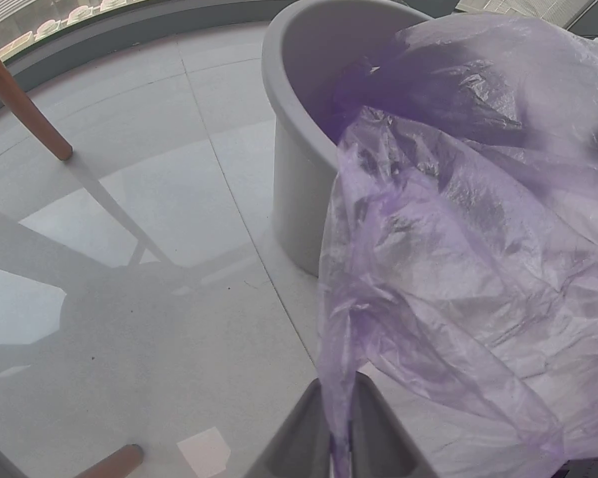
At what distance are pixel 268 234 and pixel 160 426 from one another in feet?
0.88

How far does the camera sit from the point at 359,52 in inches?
7.91

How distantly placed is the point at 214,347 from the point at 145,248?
0.15m

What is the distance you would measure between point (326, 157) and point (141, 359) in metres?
0.30

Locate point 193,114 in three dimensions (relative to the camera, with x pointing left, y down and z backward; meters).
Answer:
(0.167, -0.192, -0.374)

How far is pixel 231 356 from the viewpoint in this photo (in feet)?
0.92

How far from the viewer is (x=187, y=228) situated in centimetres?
31.9

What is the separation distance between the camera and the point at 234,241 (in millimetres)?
324

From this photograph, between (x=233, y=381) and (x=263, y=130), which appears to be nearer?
(x=233, y=381)

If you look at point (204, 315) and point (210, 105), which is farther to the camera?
point (210, 105)

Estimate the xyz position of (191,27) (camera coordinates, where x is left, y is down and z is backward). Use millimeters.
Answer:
(231, -429, -428)

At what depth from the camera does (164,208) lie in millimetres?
322

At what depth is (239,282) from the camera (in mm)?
309

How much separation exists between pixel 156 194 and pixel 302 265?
0.21 metres

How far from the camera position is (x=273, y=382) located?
0.908 feet

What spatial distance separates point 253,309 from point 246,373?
0.07 meters

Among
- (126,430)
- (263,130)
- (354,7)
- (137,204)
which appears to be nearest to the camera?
(354,7)

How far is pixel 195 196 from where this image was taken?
0.33 metres

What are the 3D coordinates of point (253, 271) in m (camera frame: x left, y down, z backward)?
(0.056, 0.039, -0.316)

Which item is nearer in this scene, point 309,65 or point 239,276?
point 309,65

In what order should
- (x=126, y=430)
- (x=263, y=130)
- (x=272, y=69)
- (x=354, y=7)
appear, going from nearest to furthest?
(x=272, y=69), (x=354, y=7), (x=126, y=430), (x=263, y=130)

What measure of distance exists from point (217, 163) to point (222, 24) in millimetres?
366

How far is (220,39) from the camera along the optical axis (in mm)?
441
